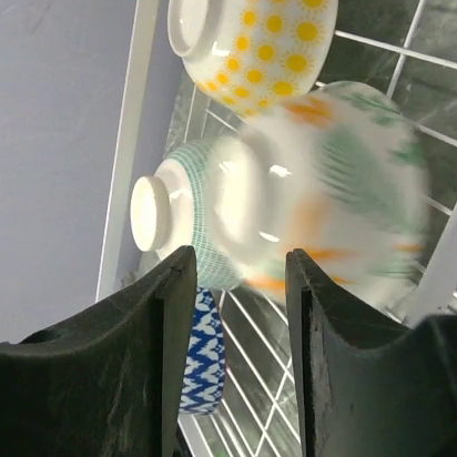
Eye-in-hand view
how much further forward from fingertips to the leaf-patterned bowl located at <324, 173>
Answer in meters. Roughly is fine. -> 0.03 m.
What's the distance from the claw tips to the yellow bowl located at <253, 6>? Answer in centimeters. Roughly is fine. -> 13 cm.
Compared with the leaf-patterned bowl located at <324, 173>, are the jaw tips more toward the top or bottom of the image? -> Bottom.
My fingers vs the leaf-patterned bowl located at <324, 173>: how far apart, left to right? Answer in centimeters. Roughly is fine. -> Right by 3 cm.
